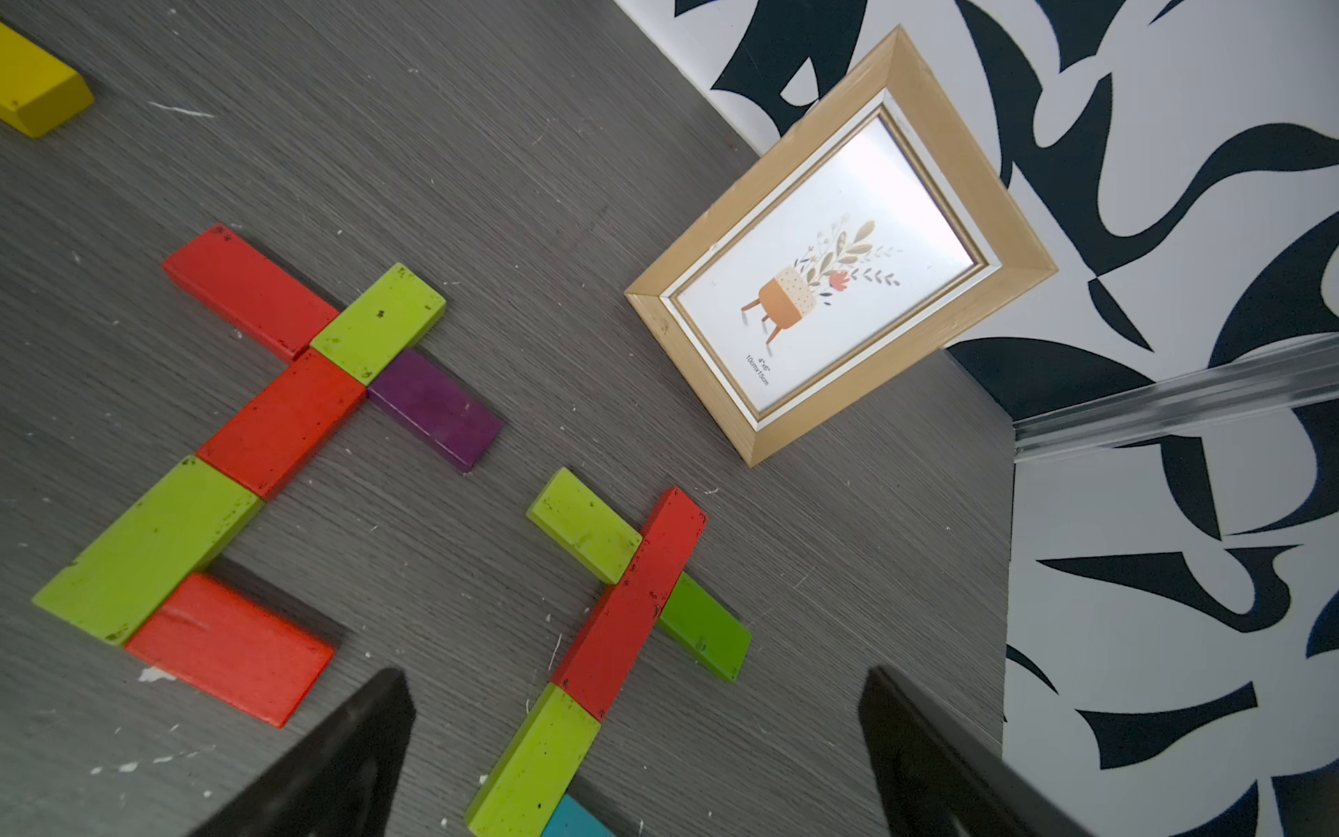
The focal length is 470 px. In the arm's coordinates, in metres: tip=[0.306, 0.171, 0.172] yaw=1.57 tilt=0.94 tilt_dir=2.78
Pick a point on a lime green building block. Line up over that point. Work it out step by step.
Lime green building block: pixel (513, 806)
Spot straight below the gripper: (505, 653)
Error right in the picture ~ 0.008 m
Error up in the picture ~ -0.056 m
Picture right, in the arm's axes = (cos(yaw), sin(yaw)) = (cos(1.57), sin(1.57)) = (0.001, 1.000)
Picture up, in the arm's axes = (-sin(yaw), cos(yaw)) = (-1.000, 0.001)
Move = error right * picture right + error up * picture up = 0.008 * (0.001, 1.000) + (-0.056) * (-1.000, 0.001) = (0.056, 0.008) m
Target = tip + move = (0.306, 0.171) + (0.056, 0.008) = (0.362, 0.179) m
Length of the move = sqrt(0.056**2 + 0.008**2) = 0.057 m
Lined up before the move (within 0.02 m)? 0.057 >= 0.02, so no
